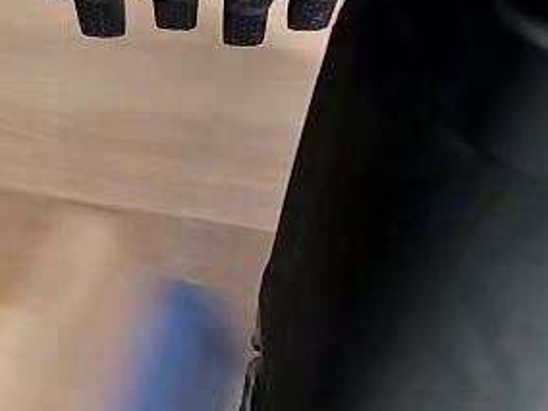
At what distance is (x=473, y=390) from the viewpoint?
0.195 ft

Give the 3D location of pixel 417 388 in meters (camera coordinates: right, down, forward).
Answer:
(0.014, 0.017, 0.060)

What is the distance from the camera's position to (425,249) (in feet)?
0.177

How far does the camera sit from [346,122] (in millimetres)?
55

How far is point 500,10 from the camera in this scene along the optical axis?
0.045 m

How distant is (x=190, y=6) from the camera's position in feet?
0.496

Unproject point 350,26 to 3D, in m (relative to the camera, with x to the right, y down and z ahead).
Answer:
(0.007, -0.018, 0.056)

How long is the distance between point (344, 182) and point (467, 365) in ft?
0.066

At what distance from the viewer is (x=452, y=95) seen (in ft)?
0.157

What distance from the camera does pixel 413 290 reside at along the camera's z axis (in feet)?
0.183

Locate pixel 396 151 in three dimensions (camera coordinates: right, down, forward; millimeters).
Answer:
(11, -5, 52)

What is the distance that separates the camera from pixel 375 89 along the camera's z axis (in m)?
0.052

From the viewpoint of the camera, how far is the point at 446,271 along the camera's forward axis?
0.054 m
